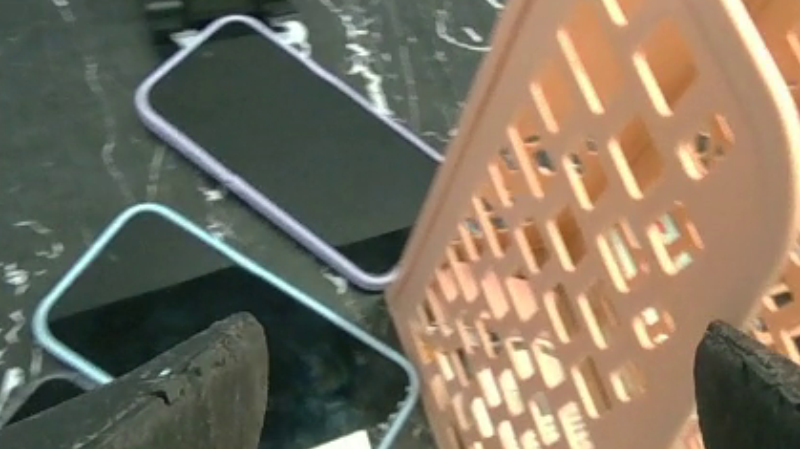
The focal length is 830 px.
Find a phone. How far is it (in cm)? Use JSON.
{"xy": [239, 102], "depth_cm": 39.4}
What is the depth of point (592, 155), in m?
0.185
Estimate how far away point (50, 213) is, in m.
0.363
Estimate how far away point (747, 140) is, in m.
0.131
